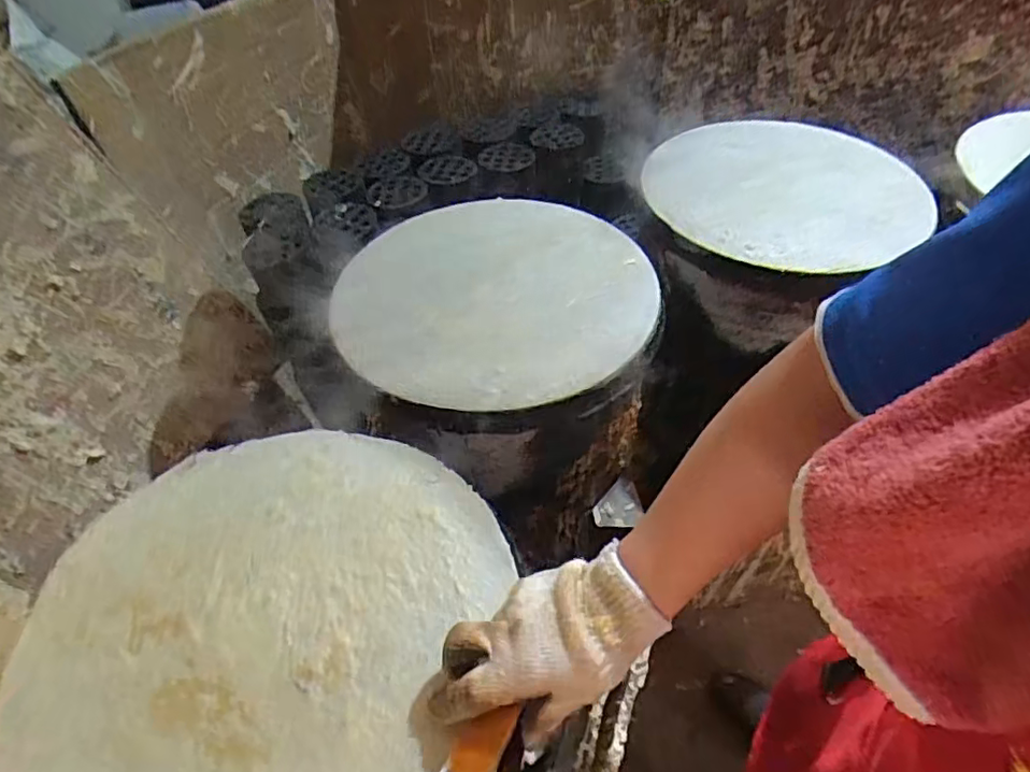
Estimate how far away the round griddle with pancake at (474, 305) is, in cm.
72.7
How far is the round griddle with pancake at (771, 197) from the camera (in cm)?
85.4
